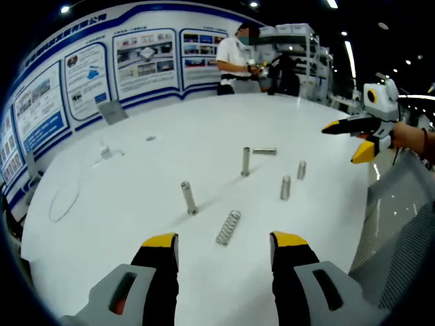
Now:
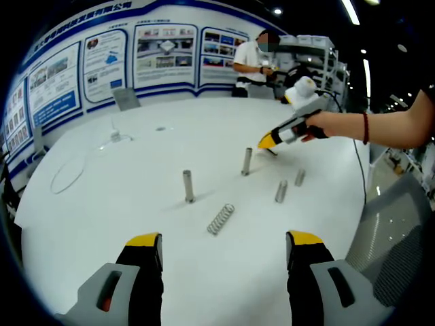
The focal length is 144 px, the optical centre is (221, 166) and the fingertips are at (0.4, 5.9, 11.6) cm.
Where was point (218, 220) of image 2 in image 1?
[226, 229]
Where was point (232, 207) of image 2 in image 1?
[238, 213]
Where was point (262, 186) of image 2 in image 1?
[265, 185]
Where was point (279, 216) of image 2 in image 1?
[286, 215]
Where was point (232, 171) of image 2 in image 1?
[232, 174]
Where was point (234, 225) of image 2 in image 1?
[243, 231]
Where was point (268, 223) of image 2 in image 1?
[276, 224]
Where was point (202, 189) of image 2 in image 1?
[203, 198]
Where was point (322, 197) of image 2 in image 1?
[326, 187]
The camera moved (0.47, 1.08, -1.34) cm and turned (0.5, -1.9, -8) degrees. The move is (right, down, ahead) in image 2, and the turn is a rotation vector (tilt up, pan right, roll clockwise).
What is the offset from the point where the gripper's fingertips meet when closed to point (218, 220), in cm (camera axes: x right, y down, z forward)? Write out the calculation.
Match in image 1: (226, 229)
Lens distortion: too large to triangulate
Depth ≈ 19.2 cm
Right of the camera ≈ -0.4 cm
Down from the camera ≈ 7.5 cm
From the fingertips = (right, down, depth) - fingertips = (-0.4, 7.5, 19.2) - (0.4, 5.9, 11.6) = (-0.8, 1.6, 7.6) cm
Between the fingers? no
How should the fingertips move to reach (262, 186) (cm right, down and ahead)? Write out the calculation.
Match in image 1: (265, 185)
Lens distortion: small
Without the rotation = (265, 185) rotated by (-0.5, 1.9, 8) degrees = (267, 193)
Disparity in y = 193 - 186 = 7 px, too small to triangulate
Depth ≈ 26.5 cm
Right of the camera ≈ 7.9 cm
Down from the camera ≈ 3.8 cm
From the fingertips = (right, down, depth) - fingertips = (7.9, 3.8, 26.5) - (0.4, 5.9, 11.6) = (7.5, -2.1, 14.9) cm
Between the fingers? no
